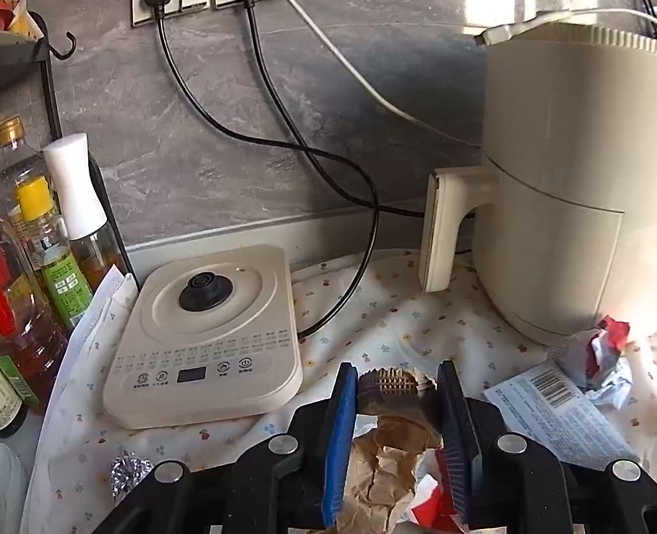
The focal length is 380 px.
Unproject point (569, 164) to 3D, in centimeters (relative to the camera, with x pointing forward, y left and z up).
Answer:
(20.4, -15.2, 6.8)

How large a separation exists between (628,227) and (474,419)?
214mm

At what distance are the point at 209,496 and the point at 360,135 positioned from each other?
393 mm

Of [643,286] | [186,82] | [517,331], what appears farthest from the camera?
[186,82]

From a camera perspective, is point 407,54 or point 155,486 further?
point 407,54

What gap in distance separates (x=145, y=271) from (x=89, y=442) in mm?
237

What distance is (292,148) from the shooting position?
37.7 centimetres

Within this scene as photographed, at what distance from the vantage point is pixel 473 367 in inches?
10.57

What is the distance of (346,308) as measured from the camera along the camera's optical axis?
0.361 meters

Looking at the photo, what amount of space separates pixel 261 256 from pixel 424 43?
0.965ft

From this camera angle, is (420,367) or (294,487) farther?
(420,367)

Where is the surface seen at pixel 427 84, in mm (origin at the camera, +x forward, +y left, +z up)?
(380, -103, 204)

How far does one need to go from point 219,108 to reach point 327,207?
16.9 centimetres

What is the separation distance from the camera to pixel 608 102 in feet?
0.553

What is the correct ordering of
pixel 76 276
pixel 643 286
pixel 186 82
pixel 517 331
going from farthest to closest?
1. pixel 186 82
2. pixel 76 276
3. pixel 517 331
4. pixel 643 286

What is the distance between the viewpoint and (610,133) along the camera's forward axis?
0.177 meters

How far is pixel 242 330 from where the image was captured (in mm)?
315

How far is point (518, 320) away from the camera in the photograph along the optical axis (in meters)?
0.289

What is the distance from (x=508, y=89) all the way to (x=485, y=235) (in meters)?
0.132

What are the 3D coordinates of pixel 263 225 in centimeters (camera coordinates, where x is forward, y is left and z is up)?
(44.0, 7.7, 4.7)

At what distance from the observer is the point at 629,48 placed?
0.474ft

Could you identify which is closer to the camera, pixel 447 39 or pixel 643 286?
pixel 643 286

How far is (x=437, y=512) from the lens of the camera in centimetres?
17.1
